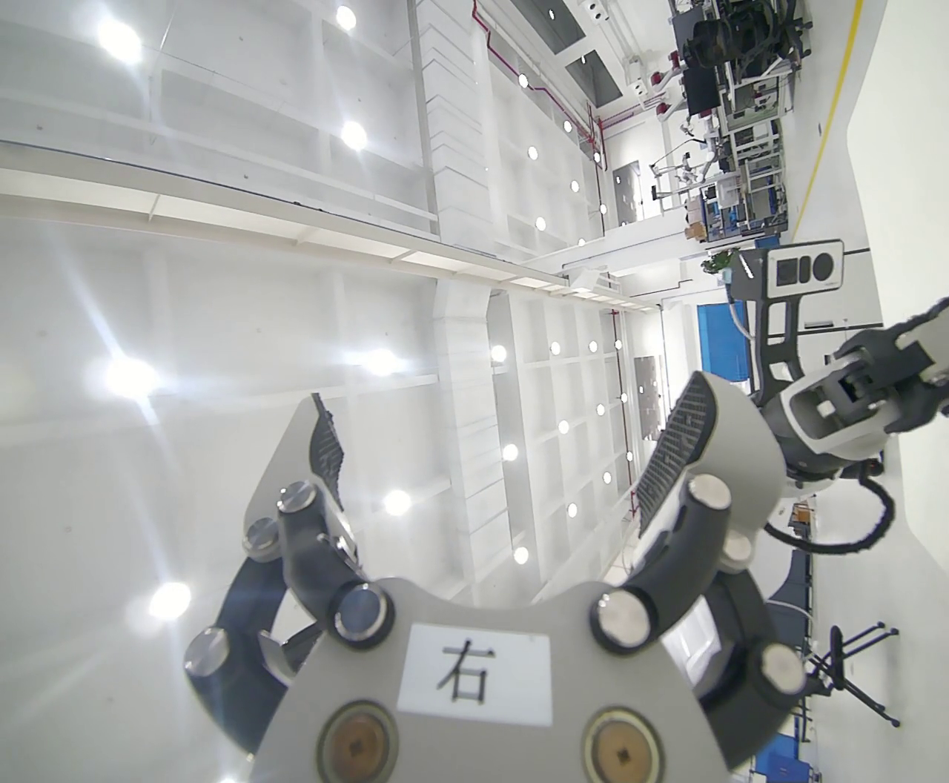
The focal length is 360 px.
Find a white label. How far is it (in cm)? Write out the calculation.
Position in the image: (460, 672)
Endpoints: (404, 668), (550, 681)
Span in the image = √((550 − 404)² + (681 − 668)²) = 147 px
Physical span ≈ 2.5 cm
Distance = focal length × physical span / span in the image = 360 × 2.5 / 147 = 6.1 cm
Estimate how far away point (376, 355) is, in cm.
370.3
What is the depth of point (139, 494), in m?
2.160
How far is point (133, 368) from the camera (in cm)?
209.7
